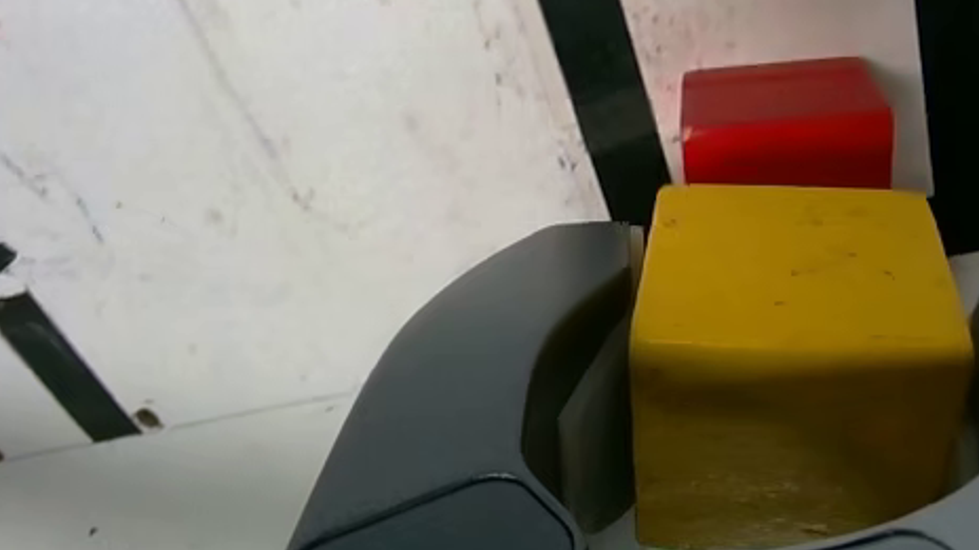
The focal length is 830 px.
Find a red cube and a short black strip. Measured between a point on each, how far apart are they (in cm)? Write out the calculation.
Red cube: at (798, 123), depth ~ 15.6 cm
Short black strip: at (20, 319), depth ~ 24.4 cm
Difference in the image plane ~ 21.5 cm
Depth difference = 24.4 - 15.6 = 8.8 cm
Distance = sqrt(difference in the image plane**2 + depth difference**2) = sqrt(21.5**2 + 8.8**2) = 23.2 cm
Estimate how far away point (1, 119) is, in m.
0.21
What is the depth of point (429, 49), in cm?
19.0
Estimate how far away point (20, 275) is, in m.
0.23
